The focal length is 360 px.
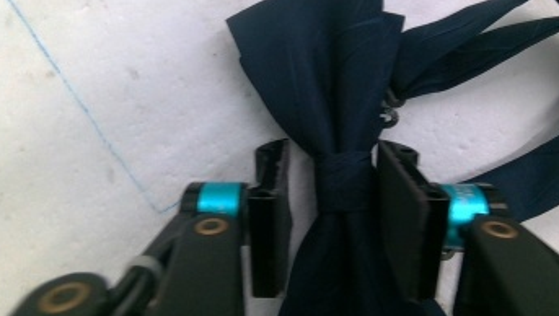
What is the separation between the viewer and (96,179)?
11.6 centimetres

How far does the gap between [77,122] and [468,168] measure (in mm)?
127

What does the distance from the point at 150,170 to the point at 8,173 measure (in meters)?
0.05

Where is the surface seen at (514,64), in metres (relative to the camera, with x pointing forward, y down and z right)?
(0.112, -0.031, 0.078)

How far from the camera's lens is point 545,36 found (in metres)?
0.09

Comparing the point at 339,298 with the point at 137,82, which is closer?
the point at 339,298

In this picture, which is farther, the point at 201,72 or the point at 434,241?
the point at 201,72

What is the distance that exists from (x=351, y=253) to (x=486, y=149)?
63 millimetres

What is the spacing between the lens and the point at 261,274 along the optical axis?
0.07 m

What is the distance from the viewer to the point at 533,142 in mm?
110

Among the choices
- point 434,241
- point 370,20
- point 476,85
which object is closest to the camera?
point 434,241

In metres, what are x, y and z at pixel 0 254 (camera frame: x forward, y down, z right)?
(0.116, 0.030, -0.087)

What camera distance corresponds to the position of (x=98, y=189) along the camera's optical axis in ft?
0.38

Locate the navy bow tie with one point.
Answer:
(344,121)

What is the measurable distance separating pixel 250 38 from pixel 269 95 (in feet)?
0.05

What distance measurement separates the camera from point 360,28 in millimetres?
87

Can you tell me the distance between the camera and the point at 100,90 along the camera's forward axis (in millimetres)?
118

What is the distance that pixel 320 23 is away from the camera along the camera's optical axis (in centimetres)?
9.0
